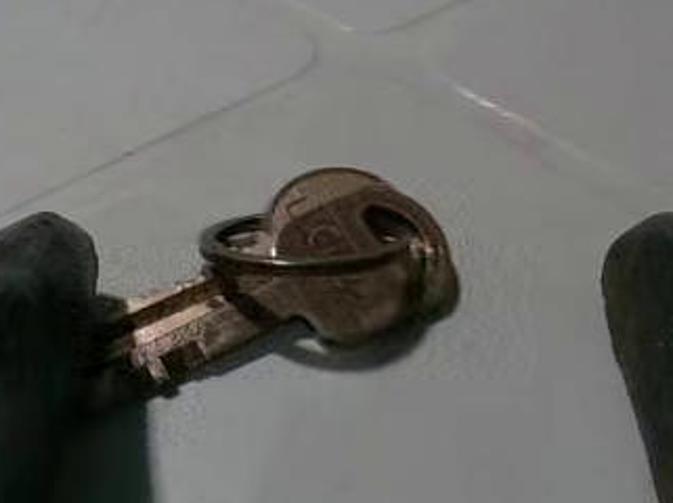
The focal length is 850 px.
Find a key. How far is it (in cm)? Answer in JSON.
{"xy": [344, 254], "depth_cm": 10.3}
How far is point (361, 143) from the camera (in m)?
0.129
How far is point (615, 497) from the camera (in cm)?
8.9
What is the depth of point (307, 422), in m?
0.097
